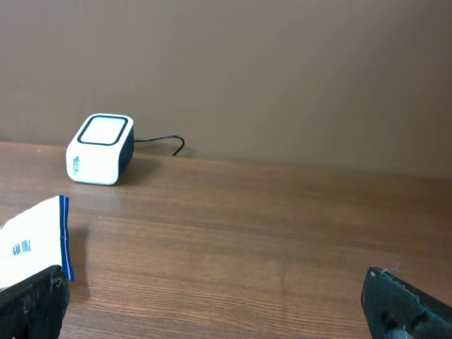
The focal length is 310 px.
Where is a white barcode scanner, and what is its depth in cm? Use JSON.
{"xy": [100, 150], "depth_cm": 49.4}
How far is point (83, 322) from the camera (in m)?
0.280
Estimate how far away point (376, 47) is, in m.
0.524
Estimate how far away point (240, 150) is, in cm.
63.1
